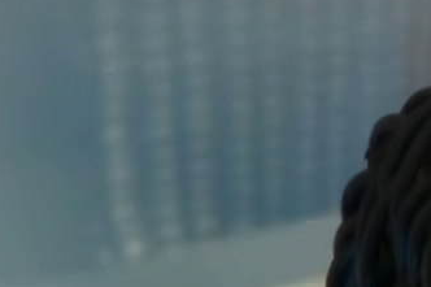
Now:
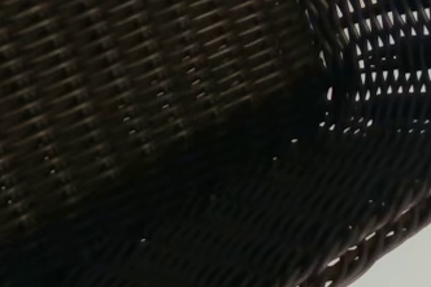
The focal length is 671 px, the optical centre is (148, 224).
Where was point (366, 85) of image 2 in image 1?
out of view
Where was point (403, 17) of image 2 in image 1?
out of view
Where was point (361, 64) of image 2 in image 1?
out of view
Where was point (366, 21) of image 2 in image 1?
out of view
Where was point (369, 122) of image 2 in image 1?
out of view
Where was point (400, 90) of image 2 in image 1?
out of view
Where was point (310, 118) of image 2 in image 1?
out of view
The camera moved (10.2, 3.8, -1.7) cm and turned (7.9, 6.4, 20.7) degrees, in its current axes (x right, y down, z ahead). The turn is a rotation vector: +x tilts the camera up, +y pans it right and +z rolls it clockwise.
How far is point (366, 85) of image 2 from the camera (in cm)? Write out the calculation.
In image 1: out of view, so can't triangulate
Depth by eye ≈ 36.5 cm
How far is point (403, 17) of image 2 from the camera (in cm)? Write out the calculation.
In image 1: out of view, so can't triangulate
Depth by eye ≈ 34.7 cm
